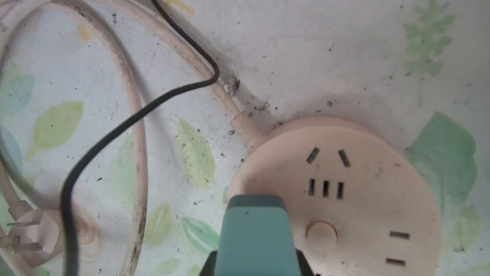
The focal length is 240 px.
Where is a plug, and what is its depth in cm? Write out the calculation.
Pixel: (34, 238)
Edges: (18, 218), (46, 262)
Size in the image = √((46 - 18)² + (262 - 218)²) = 52 px
Physical size ≈ 3.6 cm
Distance = focal length · physical size / size in the image = 240 · 3.6 / 52 = 16.6 cm
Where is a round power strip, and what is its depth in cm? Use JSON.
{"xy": [353, 191], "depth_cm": 10.3}
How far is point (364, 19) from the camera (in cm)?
12.0
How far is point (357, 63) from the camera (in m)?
0.123
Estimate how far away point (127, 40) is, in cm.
14.8
